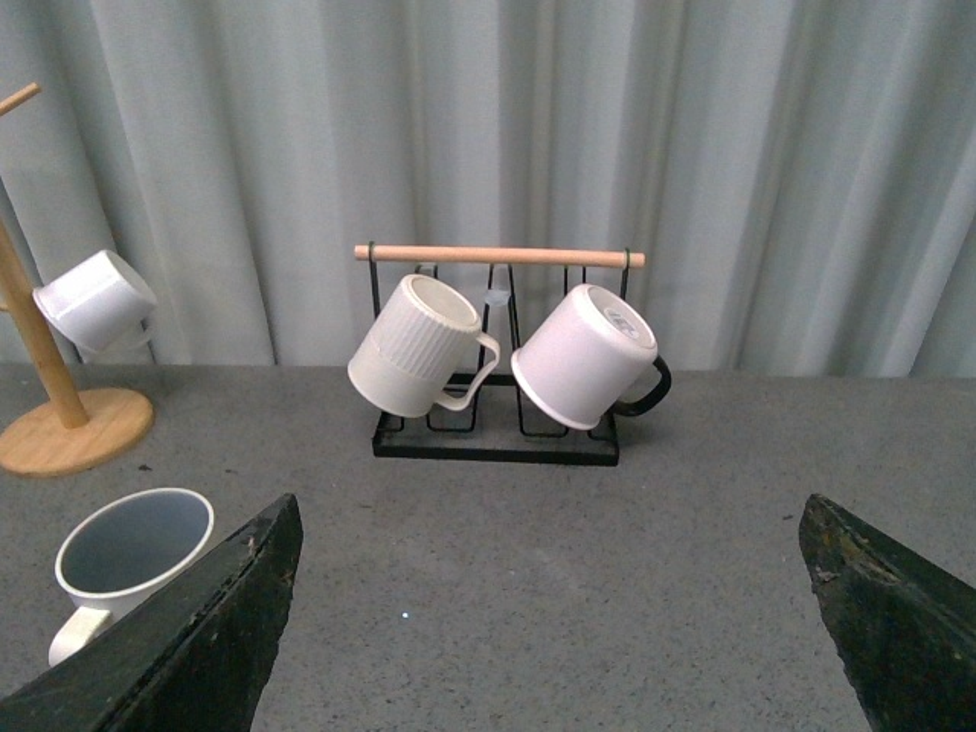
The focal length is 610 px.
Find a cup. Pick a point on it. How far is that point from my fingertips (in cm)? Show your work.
Where the fingertips would meet: pixel (537, 509), depth ≈ 10.0 cm
Cup: pixel (424, 328), depth ≈ 47.2 cm
Forward = object depth − fingertip depth = 47.2 − 10.0 = 37.2 cm
Right of the fingertips ≈ -5.8 cm
Down from the fingertips ≈ -5.7 cm
Distance = √(forward² + right² + down²) = √(37.2² + (-5.8)² + (-5.7)²) = 38.1 cm
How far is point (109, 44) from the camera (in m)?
0.513
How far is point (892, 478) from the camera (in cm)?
53.5
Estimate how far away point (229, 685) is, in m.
0.077
